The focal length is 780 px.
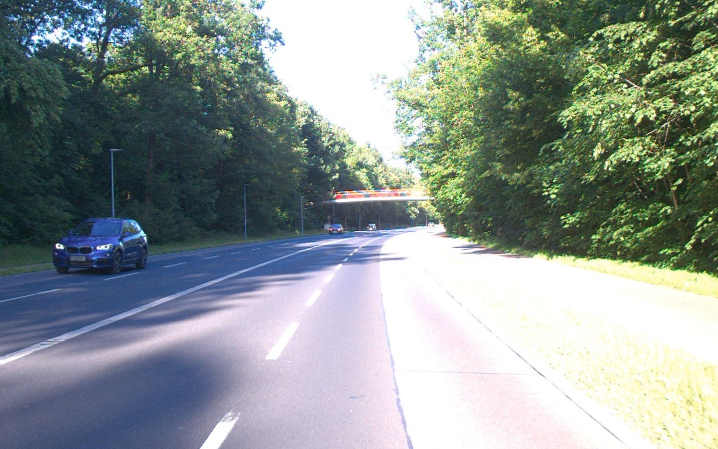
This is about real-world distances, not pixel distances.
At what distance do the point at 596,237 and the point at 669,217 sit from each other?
4184mm

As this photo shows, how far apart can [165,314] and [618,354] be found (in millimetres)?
7584

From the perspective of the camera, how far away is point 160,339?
1028cm

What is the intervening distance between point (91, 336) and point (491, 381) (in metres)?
5.74

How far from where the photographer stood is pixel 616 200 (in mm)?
26790

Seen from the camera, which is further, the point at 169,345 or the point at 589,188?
the point at 589,188

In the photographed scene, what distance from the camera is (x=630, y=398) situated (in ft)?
22.5

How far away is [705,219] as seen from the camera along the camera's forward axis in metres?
18.6

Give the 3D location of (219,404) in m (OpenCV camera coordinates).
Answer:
(-1.18, 1.45, 6.61)

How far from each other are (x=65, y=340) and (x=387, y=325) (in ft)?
15.1

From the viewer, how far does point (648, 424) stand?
603cm

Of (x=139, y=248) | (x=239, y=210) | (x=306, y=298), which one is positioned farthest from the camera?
(x=239, y=210)

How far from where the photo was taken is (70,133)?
1782 inches

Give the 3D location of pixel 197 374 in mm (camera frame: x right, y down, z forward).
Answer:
(-1648, 1454, 7947)

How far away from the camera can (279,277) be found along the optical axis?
72.0ft

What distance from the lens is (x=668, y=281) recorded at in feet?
59.5

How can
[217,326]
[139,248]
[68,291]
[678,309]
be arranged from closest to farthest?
[217,326], [678,309], [68,291], [139,248]

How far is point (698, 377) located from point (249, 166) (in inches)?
2870

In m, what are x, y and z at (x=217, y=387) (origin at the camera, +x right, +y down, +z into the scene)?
(-1.32, 1.46, 7.32)

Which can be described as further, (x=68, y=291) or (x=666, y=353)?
(x=68, y=291)

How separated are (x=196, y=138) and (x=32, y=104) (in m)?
18.3

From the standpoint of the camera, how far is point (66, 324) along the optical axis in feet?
38.7

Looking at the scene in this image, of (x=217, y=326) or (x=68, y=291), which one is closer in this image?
(x=217, y=326)
